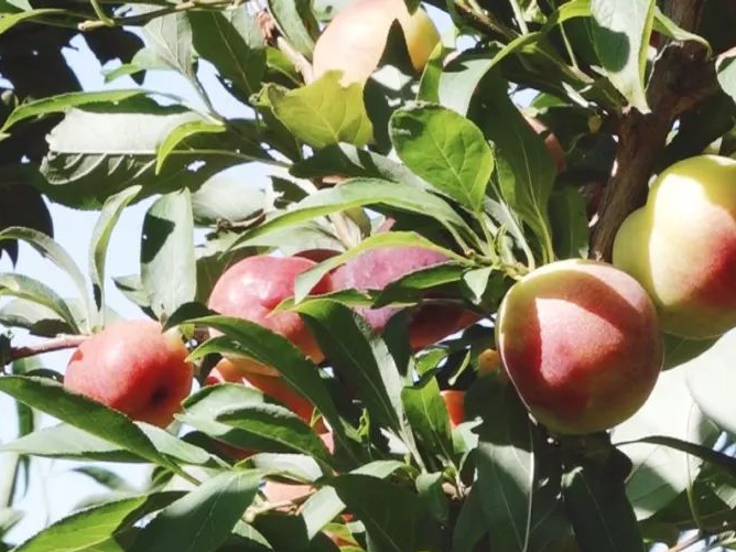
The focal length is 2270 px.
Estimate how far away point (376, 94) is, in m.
0.812
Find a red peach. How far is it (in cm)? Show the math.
Pixel: (580, 345)
Endpoints: (550, 264), (609, 428)
Size in pixels = sqrt((609 - 550)^2 + (428 - 264)^2) = 174 px
True size: about 5.8 cm
Depth = focal length * true size / size in pixels = 2270 * 5.8 / 174 = 75.7 cm
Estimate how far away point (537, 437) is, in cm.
78.7
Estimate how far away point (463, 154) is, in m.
0.744
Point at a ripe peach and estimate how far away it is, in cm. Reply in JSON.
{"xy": [709, 245], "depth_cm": 75.4}
